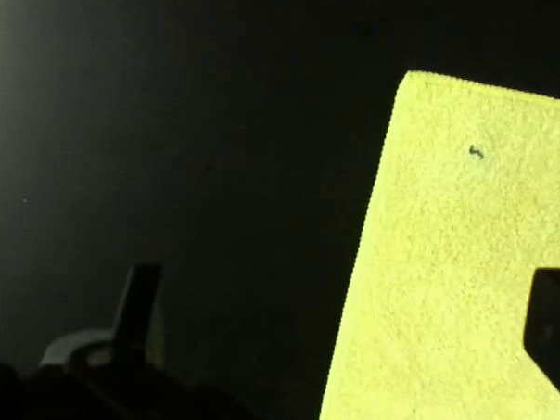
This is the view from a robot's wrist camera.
Looking at this photo, what's the depth of the spot at (444,303)?
Maybe 391 millimetres.

Calculate the distance from the spot at (75,69) to the spot at (294,346).
About 197 millimetres apart.

What's the camera depth reading for the spot at (294,346)?
About 396 millimetres from the camera.

So how far away from us is the spot at (16,231) in this picture?
About 372 millimetres from the camera.

What is the depth value of the spot at (431,336)?
Somewhere near 396 millimetres.

Checking: how far is the spot at (75,69) from my camera right now?
The camera is 349 millimetres from the spot at (75,69).

How far from the spot at (16,231) is the spot at (444,303)?
Roughly 243 millimetres.

From where this photo was taken, how far away is the spot at (400,345)?
396 millimetres or so.

